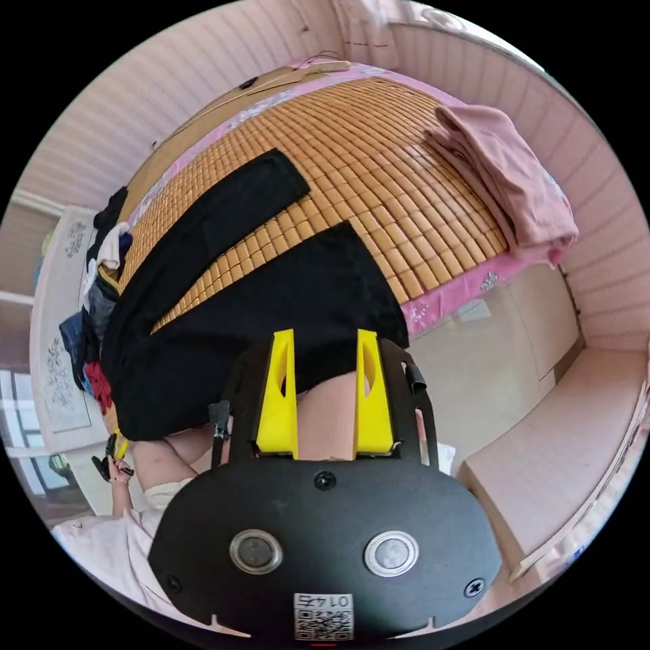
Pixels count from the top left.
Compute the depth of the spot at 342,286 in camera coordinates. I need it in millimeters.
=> Its depth is about 285 millimeters.
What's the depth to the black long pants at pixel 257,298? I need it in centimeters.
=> The depth is 32.0 centimeters.
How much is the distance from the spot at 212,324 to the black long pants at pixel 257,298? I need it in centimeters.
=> It comes to 11.9 centimeters.
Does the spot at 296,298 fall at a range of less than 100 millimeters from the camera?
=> no
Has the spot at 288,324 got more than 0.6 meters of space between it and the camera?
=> no
